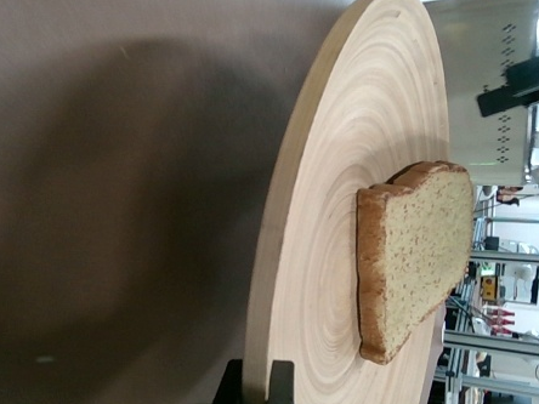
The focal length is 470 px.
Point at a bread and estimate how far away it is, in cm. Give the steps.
Pixel: (414, 220)
Edges: (415, 164), (415, 325)
Size in the image = 325 − 164 = 161 px
Physical size ≈ 10.0 cm
Depth = focal length × physical size ÷ size in the image = 470 × 10.0 ÷ 161 = 29.2 cm
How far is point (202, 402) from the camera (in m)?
0.260
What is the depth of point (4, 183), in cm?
15.1
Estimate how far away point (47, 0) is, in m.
0.162
